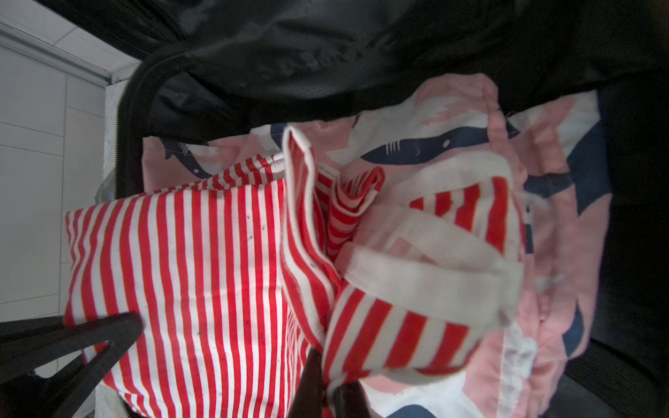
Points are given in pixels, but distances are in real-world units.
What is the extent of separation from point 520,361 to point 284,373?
5.39 inches

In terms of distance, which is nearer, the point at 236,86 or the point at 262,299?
the point at 262,299

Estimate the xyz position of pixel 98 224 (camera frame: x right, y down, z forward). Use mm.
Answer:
(-169, 0, 176)

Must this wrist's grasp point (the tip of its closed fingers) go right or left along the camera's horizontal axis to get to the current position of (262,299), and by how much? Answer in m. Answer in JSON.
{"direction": "left", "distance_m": 0.041}

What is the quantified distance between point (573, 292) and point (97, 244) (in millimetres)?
283

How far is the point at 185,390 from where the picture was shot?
0.185 metres

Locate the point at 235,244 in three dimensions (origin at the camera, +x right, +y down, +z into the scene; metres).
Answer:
(-0.062, 0.014, 0.168)

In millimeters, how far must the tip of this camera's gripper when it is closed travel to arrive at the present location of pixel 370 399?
59

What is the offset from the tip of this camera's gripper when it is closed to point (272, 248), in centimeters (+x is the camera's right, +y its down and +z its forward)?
(-3.4, -3.5, 6.7)

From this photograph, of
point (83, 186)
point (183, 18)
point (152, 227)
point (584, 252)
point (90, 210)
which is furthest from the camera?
point (83, 186)

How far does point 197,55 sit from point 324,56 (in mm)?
108

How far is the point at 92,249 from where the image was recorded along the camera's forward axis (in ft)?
0.565

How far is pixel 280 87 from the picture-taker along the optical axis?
22.3 cm

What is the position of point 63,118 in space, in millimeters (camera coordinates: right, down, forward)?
(-558, -215, 506)

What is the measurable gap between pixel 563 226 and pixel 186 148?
0.286 metres

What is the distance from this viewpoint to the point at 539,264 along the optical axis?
108 millimetres

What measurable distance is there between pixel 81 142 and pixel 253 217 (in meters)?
0.642

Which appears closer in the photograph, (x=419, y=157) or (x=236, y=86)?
(x=419, y=157)

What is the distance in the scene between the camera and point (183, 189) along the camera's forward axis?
170 millimetres

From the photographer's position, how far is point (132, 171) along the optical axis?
0.228m

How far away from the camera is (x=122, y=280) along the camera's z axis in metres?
0.170

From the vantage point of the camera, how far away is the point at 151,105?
23.4 centimetres

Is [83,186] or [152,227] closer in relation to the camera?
[152,227]

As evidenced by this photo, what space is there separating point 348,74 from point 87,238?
0.236m

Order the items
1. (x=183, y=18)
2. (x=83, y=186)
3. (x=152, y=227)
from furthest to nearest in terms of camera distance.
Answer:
(x=83, y=186), (x=183, y=18), (x=152, y=227)

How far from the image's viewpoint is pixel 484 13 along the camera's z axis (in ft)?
0.457

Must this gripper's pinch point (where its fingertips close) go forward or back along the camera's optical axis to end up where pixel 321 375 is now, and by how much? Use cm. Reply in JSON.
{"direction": "back", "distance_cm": 2.0}
